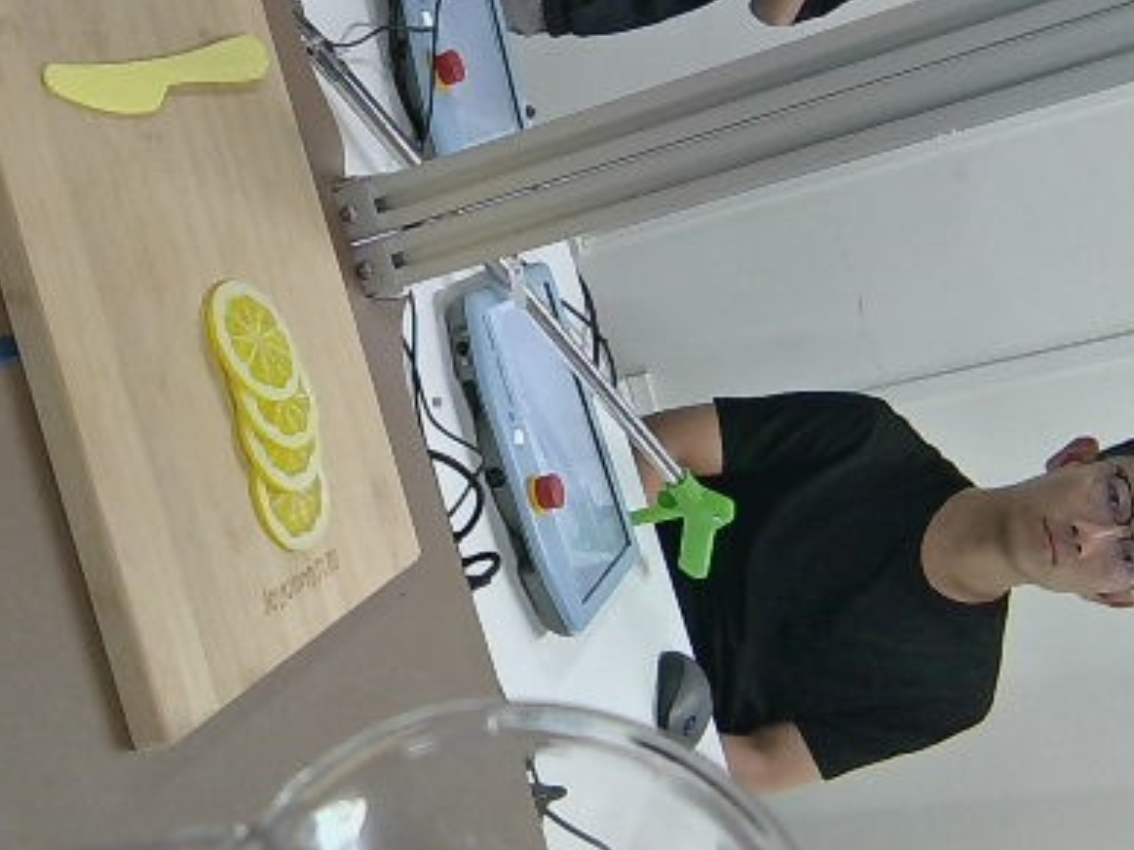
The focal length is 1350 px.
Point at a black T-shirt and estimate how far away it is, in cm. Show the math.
Location: (825, 635)
Edge pixels: (778, 394), (891, 754)
Span in pixels = √((891 − 778)² + (754 − 394)²) = 377 px
Real span ≈ 46.2 cm
Distance from the camera = focal length × real span / span in pixels = 1350 × 46.2 / 377 = 165.4 cm
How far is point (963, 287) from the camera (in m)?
2.44
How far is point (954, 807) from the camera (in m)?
2.62
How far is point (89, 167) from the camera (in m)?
0.54
